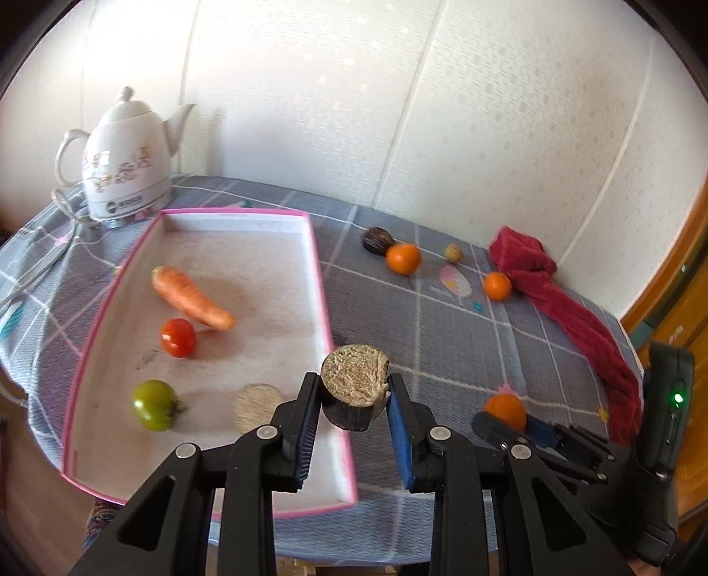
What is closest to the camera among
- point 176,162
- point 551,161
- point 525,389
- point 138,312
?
point 138,312

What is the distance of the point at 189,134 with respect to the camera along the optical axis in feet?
1.152

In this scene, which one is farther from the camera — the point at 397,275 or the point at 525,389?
the point at 397,275

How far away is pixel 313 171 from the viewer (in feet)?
1.304

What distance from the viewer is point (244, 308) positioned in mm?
224

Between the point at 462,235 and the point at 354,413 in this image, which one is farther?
the point at 462,235

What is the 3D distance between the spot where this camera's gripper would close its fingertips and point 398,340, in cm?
12.1

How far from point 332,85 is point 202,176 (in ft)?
0.901

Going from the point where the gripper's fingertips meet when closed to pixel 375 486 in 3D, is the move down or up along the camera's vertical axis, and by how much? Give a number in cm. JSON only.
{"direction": "down", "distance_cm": 8.1}

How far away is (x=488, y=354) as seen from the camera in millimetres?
260

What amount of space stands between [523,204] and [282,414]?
47.9cm

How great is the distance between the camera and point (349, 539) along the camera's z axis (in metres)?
0.121

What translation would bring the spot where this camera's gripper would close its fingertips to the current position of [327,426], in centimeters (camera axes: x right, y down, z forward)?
(-1.7, 4.5, 4.2)

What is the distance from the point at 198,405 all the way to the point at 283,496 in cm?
8.3

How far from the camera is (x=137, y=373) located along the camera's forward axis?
0.506 ft

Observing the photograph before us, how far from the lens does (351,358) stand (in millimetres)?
113

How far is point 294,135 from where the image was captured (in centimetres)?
35.7

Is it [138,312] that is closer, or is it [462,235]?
[138,312]

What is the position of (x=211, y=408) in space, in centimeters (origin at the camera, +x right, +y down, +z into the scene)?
(-9.5, 6.7, 15.8)

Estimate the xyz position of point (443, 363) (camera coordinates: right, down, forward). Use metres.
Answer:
(0.084, 0.050, 0.237)

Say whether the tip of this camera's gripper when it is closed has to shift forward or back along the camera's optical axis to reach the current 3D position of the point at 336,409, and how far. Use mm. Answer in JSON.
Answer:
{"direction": "back", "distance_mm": 26}

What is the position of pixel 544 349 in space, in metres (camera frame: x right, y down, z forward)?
(0.253, 0.053, 0.292)

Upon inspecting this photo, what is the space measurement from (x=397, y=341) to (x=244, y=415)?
0.489 ft

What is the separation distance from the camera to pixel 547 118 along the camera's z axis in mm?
260

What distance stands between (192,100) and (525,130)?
553 mm

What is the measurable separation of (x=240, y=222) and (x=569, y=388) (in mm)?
458

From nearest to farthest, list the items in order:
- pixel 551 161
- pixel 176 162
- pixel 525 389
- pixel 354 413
1. pixel 354 413
2. pixel 525 389
3. pixel 551 161
4. pixel 176 162
